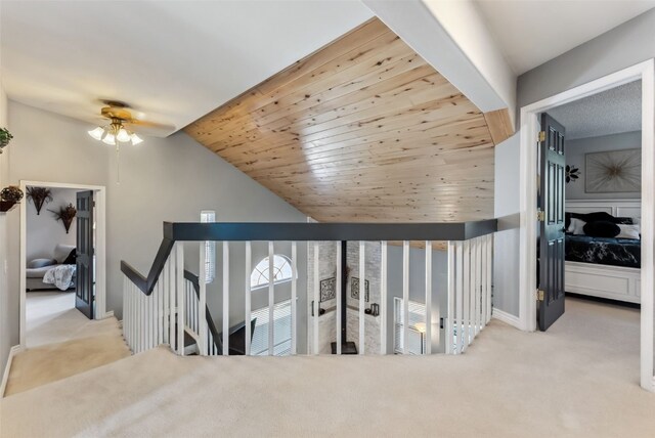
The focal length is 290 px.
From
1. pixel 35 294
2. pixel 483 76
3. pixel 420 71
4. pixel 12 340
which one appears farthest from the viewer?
pixel 35 294

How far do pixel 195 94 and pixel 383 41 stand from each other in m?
1.80

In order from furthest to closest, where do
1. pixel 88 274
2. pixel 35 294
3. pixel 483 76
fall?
pixel 35 294 → pixel 88 274 → pixel 483 76

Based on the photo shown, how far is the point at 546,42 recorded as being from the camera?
6.54 ft

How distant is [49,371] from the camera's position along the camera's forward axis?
2828 millimetres

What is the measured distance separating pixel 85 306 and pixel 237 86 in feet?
13.1

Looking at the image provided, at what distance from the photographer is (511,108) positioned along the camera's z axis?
7.84 feet

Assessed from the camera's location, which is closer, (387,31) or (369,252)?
(387,31)

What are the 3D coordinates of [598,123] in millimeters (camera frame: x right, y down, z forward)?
(3629, -1283, 3861)

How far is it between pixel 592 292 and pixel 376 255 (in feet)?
12.6

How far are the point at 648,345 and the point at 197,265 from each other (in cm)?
527

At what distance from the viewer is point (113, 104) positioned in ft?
9.79

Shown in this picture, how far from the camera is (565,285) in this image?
357 cm

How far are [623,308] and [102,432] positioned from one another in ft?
15.1

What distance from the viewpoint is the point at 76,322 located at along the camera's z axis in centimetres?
395

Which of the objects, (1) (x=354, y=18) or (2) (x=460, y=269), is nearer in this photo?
(1) (x=354, y=18)

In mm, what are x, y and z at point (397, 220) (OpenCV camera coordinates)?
(1241, 27, 5098)

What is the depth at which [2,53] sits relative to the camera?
2.10 m

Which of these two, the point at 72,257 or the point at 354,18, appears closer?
the point at 354,18

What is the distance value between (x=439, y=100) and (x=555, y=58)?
83cm

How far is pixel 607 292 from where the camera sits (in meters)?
3.24

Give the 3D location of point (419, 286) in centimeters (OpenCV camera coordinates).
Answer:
(187, 137, 587)

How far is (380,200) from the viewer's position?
4738 mm
